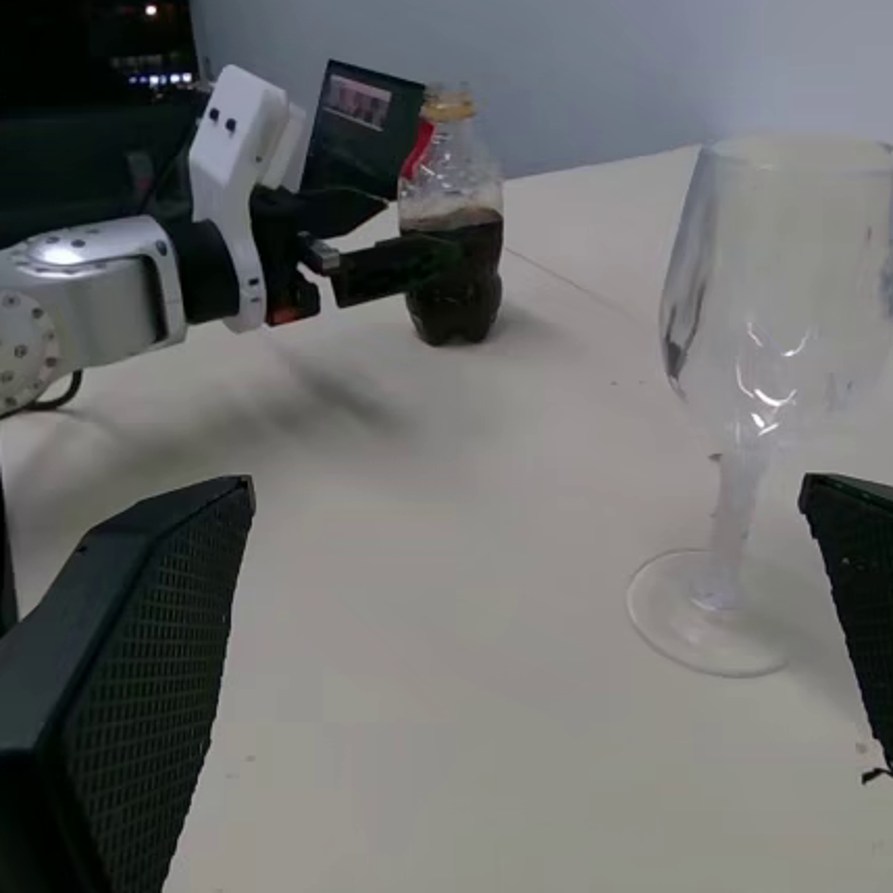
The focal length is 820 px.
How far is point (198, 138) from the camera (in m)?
0.384
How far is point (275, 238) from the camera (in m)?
0.401
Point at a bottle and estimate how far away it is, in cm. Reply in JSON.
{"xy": [448, 192], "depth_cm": 45.4}
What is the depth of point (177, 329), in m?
0.387
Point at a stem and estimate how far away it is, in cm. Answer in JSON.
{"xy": [717, 590], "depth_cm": 31.6}
